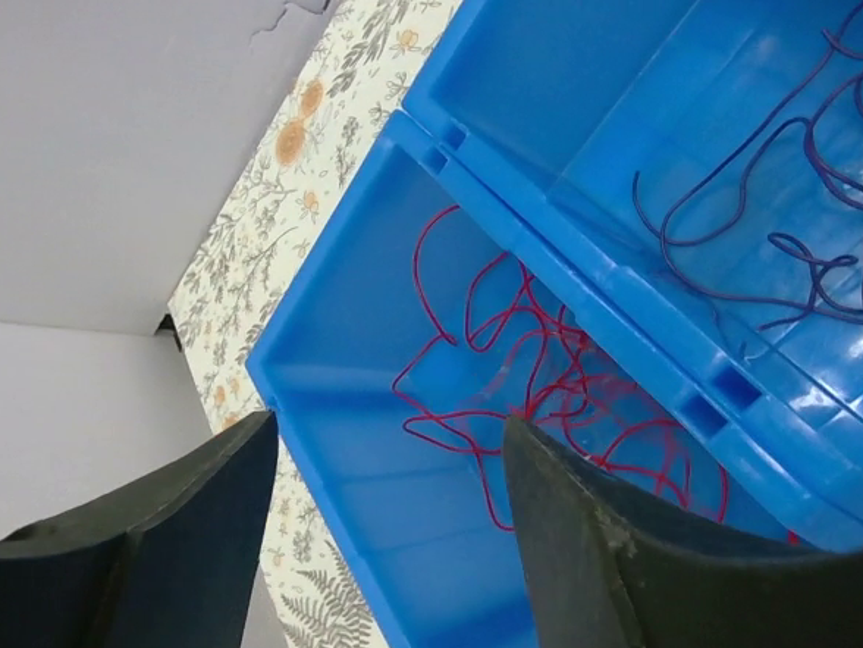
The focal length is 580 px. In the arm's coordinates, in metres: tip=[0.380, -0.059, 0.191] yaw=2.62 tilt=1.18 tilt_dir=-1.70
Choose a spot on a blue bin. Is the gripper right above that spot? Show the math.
Blue bin: at (558, 99)
Going straight down, the gripper lands at: (631, 436)
Offset right in the image ≈ -0.008 m
Offset up in the image ≈ 0.154 m
Image right, in the arm's axes = (cos(yaw), sin(yaw)) = (cos(2.62), sin(2.62)) = (-0.867, 0.498)
Image up, in the arm's axes = (-sin(yaw), cos(yaw)) = (-0.498, -0.867)
Move = offset right · image right + offset up · image up = -0.008 · (-0.867, 0.498) + 0.154 · (-0.498, -0.867) = (-0.070, -0.138) m
Goal = tip + move = (0.380, -0.059) + (-0.070, -0.138) = (0.310, -0.197) m
Length of the move = √((-0.070)² + (-0.138)²) = 0.155 m
Lined up (within 0.02 m)? 0.155 ≥ 0.02, so no
